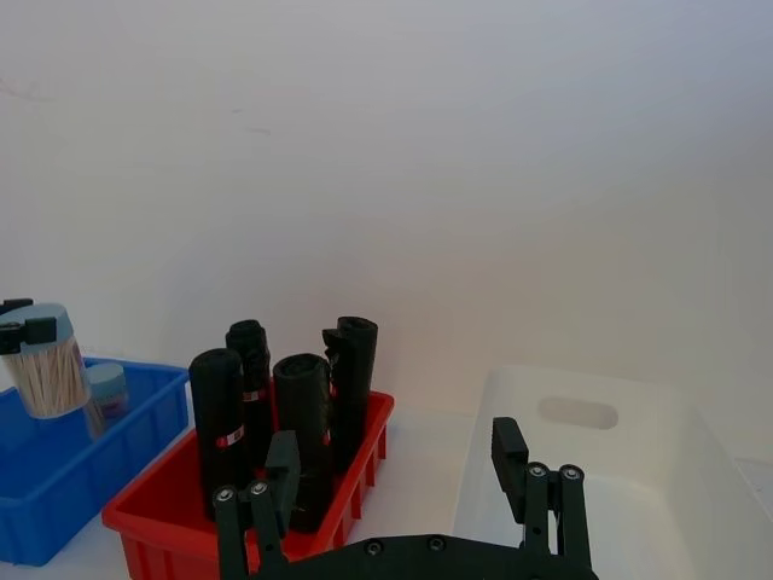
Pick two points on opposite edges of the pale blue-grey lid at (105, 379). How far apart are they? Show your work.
Real span ≈ 3.9 cm
Edge pixels: (102, 364), (110, 397)
Apparent span = √((110 − 102)² + (397 − 364)²) = 34 px
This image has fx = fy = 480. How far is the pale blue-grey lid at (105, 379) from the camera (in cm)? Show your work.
Depth = focal length × real span / apparent span = 480 × 3.9 / 34 = 55.1 cm
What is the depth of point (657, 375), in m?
0.52
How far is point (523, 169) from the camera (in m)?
0.49
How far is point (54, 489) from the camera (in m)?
0.40
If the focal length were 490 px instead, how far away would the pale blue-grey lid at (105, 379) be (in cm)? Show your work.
Depth = focal length × real span / apparent span = 490 × 3.9 / 34 = 56.2 cm
